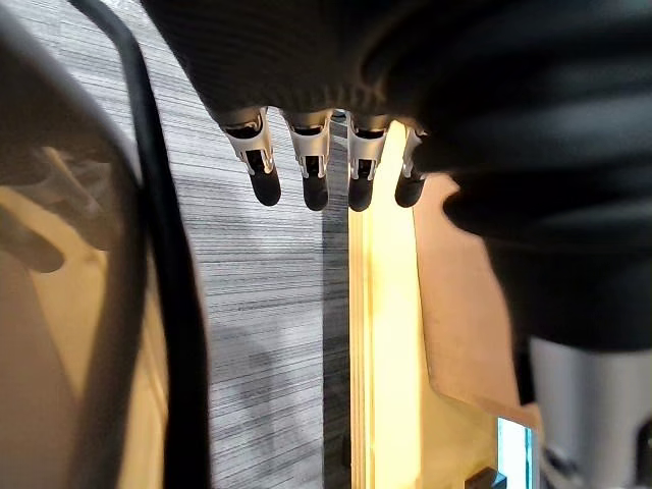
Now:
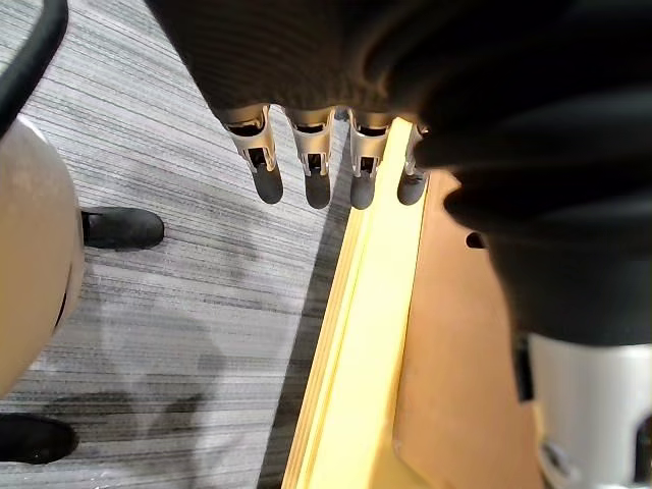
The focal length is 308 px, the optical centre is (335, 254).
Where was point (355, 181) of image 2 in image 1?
on the gripper
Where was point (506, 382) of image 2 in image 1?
hidden
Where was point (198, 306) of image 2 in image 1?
[238, 314]
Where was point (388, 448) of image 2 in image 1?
[428, 388]
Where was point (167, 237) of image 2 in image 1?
[197, 262]
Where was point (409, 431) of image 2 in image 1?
[442, 370]
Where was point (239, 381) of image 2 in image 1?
[288, 368]
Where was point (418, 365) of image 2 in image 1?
[437, 315]
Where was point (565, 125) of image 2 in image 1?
on the gripper
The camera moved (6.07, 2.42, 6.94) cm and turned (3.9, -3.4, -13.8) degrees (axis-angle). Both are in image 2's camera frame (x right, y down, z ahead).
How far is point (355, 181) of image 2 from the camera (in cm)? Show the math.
In image 1: it moves with the camera, so can't triangulate
Estimated depth ≈ 14.9 cm
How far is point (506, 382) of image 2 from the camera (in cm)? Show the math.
In image 1: hidden, so can't triangulate
Estimated depth ≈ 41.3 cm
